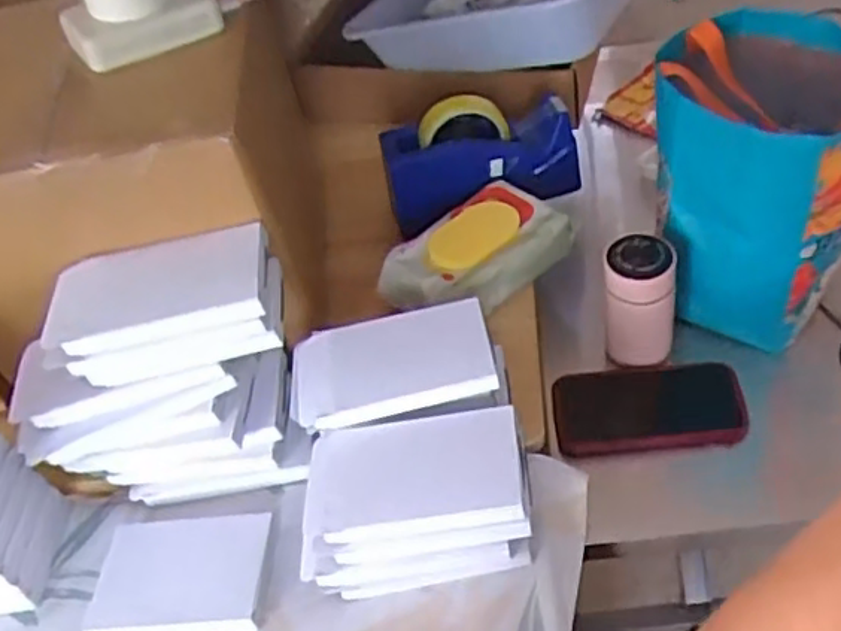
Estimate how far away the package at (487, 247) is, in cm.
81.1
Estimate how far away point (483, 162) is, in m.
0.838
